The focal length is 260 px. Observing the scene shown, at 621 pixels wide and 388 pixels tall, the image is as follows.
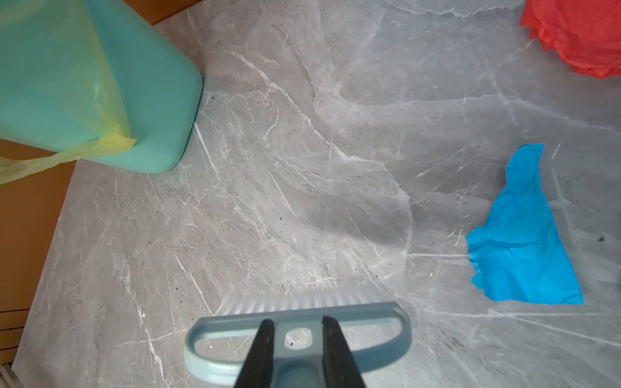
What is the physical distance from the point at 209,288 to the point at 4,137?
256 mm

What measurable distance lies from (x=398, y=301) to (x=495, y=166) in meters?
0.123

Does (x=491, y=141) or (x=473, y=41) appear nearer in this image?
(x=491, y=141)

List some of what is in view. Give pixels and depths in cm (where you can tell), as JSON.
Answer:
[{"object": "grey-blue brush", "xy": [371, 317]}, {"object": "red paper scrap", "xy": [606, 17], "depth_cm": 18.3}]

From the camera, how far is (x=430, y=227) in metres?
0.218

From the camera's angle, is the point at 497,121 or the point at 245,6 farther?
the point at 245,6

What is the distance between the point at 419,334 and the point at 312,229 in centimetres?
12.0

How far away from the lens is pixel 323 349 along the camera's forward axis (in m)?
0.078

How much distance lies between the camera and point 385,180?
242mm

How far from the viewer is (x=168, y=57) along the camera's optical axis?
13.63 inches

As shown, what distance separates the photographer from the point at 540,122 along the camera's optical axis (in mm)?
199

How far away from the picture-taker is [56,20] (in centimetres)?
23.0

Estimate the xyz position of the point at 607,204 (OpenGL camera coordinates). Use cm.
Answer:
(18.6, -0.6, -17.5)

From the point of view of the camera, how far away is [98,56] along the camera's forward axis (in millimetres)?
263

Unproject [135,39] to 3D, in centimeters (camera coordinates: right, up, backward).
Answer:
(-21.3, 17.7, -30.3)

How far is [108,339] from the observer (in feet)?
1.265

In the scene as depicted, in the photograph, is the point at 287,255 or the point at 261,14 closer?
the point at 287,255

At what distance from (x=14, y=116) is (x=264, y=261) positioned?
270 mm
